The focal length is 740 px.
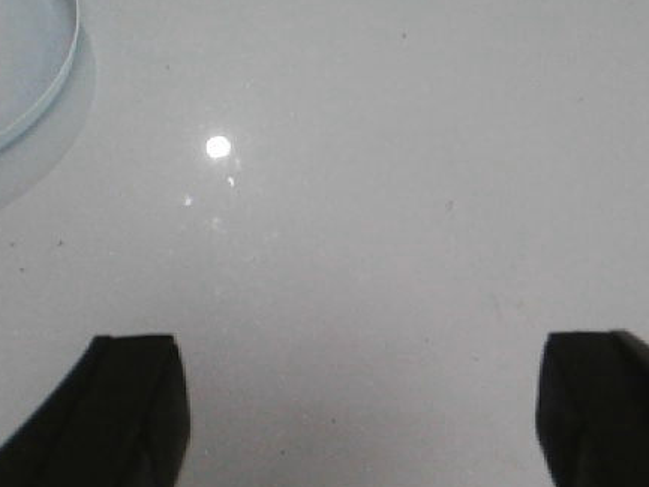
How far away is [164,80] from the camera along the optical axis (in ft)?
1.384

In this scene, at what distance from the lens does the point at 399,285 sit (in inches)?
14.56

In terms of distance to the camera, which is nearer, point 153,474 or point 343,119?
point 153,474

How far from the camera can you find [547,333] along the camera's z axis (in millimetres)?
359

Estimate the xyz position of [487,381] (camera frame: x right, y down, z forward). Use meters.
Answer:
(0.077, 0.064, 0.351)

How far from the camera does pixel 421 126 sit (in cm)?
40.9

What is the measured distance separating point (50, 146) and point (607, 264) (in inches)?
11.85

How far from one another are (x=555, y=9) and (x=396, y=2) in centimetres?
9.8

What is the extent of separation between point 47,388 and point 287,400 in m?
0.109

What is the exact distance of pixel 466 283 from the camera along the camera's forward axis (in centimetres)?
37.0

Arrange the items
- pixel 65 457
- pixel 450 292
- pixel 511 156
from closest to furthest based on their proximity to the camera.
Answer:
pixel 65 457 < pixel 450 292 < pixel 511 156

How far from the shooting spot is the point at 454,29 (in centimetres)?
43.9

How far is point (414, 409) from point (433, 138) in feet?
0.487

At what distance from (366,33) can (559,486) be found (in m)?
0.369

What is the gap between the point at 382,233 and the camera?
0.382 m

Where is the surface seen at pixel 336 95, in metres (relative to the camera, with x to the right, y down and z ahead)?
(0.007, -0.085, 0.418)

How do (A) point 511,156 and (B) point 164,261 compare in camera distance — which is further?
(A) point 511,156

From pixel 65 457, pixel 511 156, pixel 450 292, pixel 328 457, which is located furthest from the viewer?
pixel 511 156

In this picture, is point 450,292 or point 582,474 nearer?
point 582,474

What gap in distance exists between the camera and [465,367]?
0.353 meters

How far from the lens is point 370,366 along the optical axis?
0.353 m

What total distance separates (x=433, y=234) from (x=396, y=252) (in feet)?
0.074

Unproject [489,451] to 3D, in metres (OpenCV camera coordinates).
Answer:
(0.074, 0.093, 0.338)
